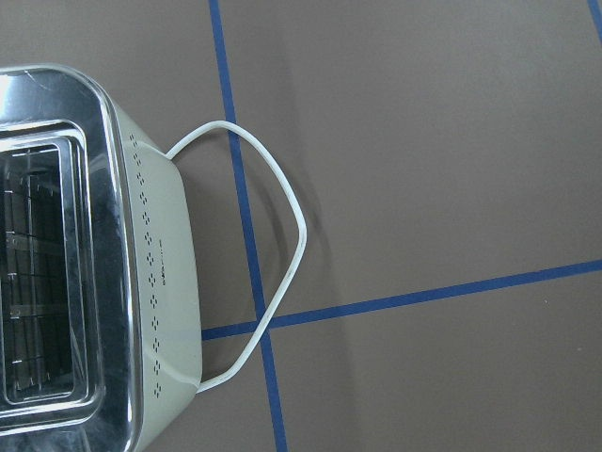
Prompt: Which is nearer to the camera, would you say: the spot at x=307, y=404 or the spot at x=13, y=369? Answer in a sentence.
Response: It looks like the spot at x=13, y=369 is nearer.

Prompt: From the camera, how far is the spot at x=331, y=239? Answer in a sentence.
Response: It's roughly 0.427 m from the lens.

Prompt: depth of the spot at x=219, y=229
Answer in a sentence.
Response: The spot at x=219, y=229 sits about 0.430 m away.

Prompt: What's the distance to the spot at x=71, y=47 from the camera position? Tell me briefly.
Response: Roughly 0.460 m.

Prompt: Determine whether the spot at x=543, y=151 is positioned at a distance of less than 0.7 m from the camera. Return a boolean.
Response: True

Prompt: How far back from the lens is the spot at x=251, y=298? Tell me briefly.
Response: 0.420 m.

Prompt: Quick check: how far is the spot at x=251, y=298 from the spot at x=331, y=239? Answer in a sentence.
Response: I'd say 0.096 m.

